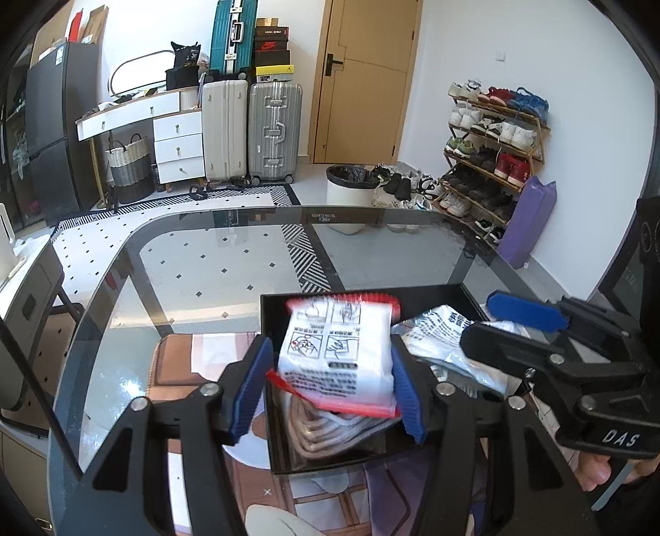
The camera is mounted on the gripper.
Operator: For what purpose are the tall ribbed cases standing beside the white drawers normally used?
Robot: They are normally used to carry clothing and personal belongings when travelling.
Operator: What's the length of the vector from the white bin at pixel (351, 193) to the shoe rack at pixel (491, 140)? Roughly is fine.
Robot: 929mm
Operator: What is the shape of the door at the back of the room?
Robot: An upright rectangle
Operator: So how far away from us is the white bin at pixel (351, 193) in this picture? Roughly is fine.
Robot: 1083mm
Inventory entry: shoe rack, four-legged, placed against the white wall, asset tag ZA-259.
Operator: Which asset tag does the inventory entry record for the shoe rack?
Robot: The inventory entry records the asset tag ZA-259.
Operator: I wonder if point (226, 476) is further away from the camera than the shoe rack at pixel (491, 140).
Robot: No
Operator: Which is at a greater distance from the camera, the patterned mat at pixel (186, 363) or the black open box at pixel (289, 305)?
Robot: The patterned mat
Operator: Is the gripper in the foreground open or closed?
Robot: The gripper is open, with its two jaws held apart.
